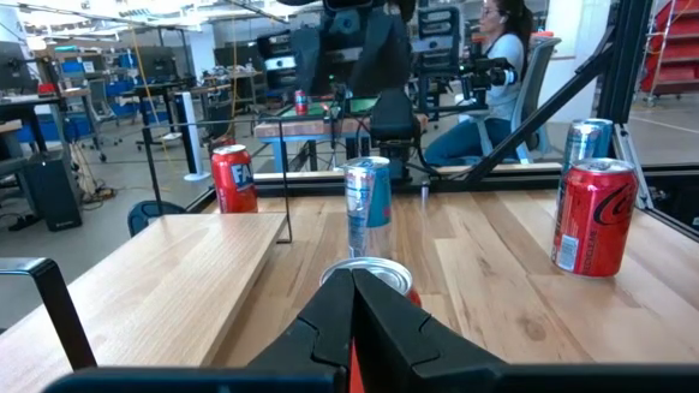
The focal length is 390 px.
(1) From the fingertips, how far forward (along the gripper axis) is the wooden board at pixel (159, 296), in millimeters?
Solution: 232
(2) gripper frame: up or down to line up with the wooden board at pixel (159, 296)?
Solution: down
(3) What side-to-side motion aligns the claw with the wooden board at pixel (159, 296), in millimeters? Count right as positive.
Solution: -165
